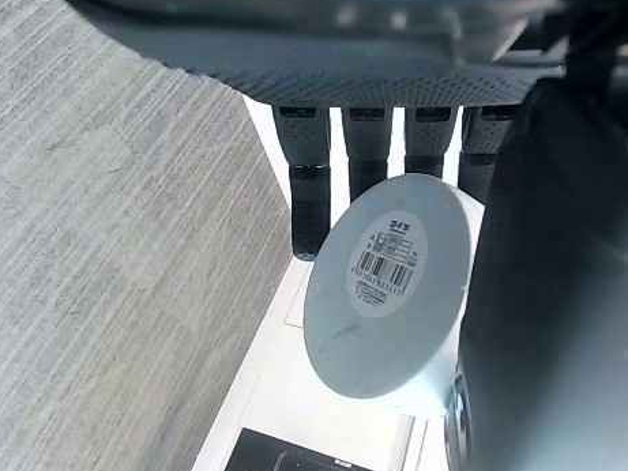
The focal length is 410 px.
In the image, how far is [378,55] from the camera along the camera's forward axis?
0.062 meters

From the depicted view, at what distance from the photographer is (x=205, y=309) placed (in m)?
1.593

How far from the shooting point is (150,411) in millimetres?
1442

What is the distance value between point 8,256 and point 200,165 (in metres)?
0.583

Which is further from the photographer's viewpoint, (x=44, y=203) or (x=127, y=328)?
(x=127, y=328)

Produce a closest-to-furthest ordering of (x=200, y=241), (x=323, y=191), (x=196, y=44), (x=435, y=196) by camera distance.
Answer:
(x=196, y=44) → (x=435, y=196) → (x=323, y=191) → (x=200, y=241)

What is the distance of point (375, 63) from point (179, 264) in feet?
4.587

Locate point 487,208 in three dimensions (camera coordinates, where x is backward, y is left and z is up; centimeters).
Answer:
(-6.0, -2.7, 0.4)

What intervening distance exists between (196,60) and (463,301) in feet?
0.229

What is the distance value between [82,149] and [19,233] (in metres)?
0.215

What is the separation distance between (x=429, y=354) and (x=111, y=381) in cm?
135.2

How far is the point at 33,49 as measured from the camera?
84.6cm

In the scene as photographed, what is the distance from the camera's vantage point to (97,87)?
98.8 cm

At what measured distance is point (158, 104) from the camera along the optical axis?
1151 millimetres

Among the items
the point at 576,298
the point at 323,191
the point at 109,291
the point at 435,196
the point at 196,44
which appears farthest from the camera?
the point at 109,291

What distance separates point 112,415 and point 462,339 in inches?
56.88

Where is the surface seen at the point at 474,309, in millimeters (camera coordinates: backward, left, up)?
(-63, -26, -12)

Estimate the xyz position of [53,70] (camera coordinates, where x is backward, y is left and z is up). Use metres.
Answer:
(-0.890, 0.505, 0.329)

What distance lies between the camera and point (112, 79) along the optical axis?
3.327 feet

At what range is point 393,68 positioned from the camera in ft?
0.222

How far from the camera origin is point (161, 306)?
136.5cm

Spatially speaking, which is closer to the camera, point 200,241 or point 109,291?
point 109,291

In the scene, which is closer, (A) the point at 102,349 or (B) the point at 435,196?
(B) the point at 435,196
